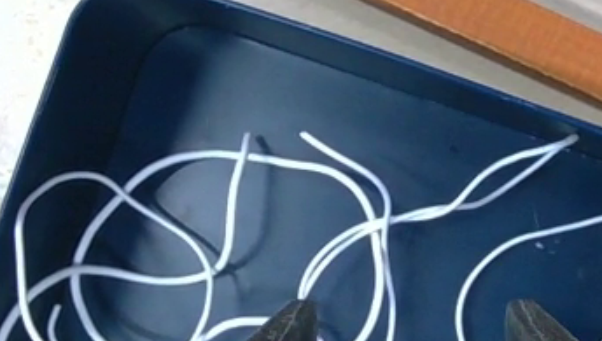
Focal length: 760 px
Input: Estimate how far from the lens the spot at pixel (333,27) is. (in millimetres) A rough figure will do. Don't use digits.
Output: Two hundred seventy-six millimetres.
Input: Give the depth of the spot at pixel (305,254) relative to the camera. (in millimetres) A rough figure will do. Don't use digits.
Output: Two hundred sixty-eight millimetres.
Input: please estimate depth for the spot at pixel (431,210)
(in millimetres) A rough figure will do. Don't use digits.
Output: Two hundred forty-three millimetres.
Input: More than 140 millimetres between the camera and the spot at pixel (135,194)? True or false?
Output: True.
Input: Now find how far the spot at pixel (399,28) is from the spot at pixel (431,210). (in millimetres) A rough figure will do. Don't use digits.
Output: Sixty-nine millimetres.
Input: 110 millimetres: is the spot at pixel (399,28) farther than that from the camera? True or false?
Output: True.
